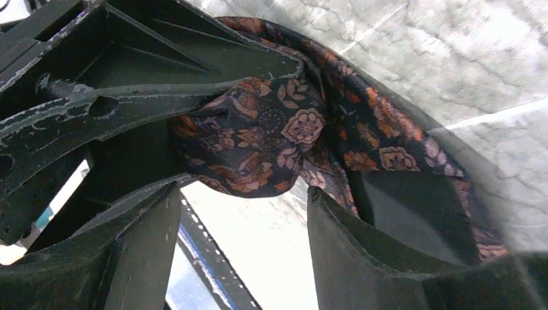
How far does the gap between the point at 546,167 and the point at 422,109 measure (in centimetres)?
3.9

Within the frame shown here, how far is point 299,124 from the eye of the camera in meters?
0.15

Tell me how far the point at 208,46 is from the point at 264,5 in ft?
0.13

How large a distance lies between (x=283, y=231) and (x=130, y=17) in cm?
16.6

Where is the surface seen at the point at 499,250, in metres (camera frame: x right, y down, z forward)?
(0.077, 0.033, 0.128)

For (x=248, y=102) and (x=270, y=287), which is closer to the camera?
(x=248, y=102)

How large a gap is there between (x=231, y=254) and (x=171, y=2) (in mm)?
256

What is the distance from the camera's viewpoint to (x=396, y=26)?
0.12 m

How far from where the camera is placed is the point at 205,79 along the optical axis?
133mm

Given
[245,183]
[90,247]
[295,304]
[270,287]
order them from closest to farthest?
[90,247]
[245,183]
[295,304]
[270,287]

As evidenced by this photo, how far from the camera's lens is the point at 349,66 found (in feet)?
0.47

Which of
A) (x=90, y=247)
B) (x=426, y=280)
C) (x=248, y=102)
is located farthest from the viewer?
(x=248, y=102)

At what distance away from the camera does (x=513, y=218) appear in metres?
0.12

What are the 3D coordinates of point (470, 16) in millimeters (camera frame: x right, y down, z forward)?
(55, -39, 104)

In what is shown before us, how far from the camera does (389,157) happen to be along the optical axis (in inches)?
5.52

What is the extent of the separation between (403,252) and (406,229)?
0.248 ft

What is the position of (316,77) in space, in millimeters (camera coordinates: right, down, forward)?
(17, -32, 151)

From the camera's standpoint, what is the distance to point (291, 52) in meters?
0.15

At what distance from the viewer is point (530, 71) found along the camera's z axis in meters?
0.10

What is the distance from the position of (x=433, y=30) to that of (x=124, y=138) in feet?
0.45

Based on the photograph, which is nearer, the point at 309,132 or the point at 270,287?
the point at 309,132

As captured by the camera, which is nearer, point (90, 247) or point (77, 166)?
point (90, 247)

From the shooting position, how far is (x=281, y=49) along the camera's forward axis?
15.6 cm
